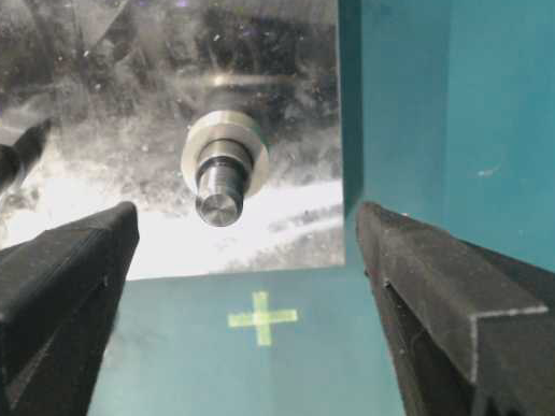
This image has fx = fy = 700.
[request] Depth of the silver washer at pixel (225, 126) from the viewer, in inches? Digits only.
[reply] 7.4
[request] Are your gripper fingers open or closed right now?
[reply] Open
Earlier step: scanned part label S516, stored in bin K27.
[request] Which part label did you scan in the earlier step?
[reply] S516
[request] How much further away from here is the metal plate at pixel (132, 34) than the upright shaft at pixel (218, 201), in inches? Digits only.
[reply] 1.4
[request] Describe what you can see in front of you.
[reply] A shiny metal plate with a stepped metal shaft and a ring around its base sits on a teal surface marked with a yellow-green cross, with dark gripper fingers on either side.
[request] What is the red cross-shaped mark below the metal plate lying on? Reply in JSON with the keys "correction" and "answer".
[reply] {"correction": "the cross-shaped mark is yellow-green, not red", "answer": "a teal surface"}
